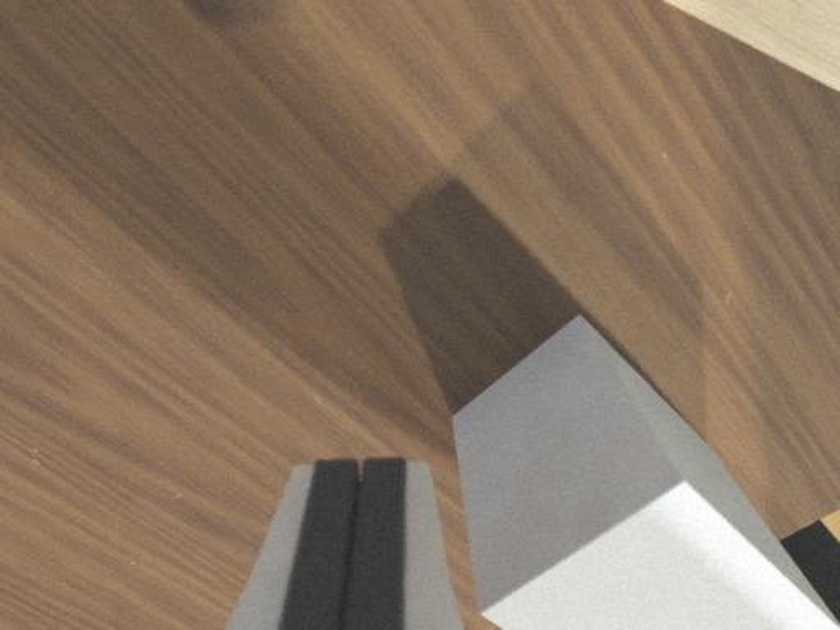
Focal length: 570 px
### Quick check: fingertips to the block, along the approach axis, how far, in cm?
Around 2.1 centimetres.

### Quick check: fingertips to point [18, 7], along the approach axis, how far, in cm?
Around 8.8 centimetres.

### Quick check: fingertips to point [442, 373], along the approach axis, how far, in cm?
Around 9.2 centimetres.

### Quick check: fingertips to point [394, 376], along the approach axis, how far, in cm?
Around 9.2 centimetres.

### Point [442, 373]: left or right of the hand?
Right.

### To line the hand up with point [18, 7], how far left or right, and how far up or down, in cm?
8.8 centimetres left and 8.0 centimetres up.

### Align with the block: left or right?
Right.

